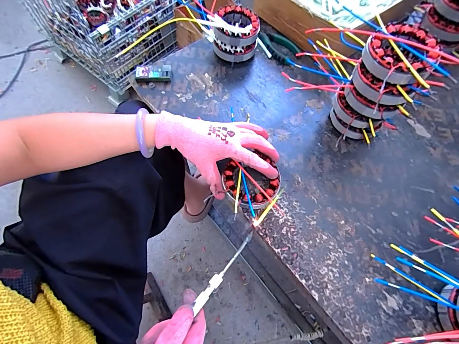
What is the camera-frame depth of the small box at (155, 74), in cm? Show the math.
Edge pixels: (135, 73), (172, 73)
True span across the line of sight ≈ 7.2 cm
Apparent span = 172 - 135 = 37 px
Focal length ≈ 250 px
Depth = focal length · true span / apparent span = 250 · 7.2 / 37 = 48.6 cm
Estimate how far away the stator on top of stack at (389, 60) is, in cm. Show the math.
Edge pixels: (361, 55), (439, 55)
True span across the line of sight ≈ 10.3 cm
Apparent span = 439 - 361 = 78 px
Depth = focal length · true span / apparent span = 250 · 10.3 / 78 = 33.0 cm
